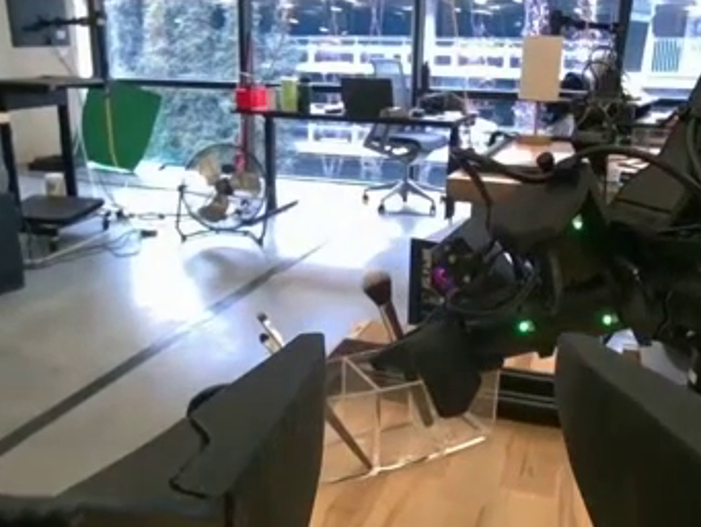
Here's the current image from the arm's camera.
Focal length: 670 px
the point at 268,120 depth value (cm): 439.1
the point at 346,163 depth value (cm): 449.2
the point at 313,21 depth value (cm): 440.7
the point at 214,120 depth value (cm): 472.6
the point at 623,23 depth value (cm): 368.5
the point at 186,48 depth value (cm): 473.3
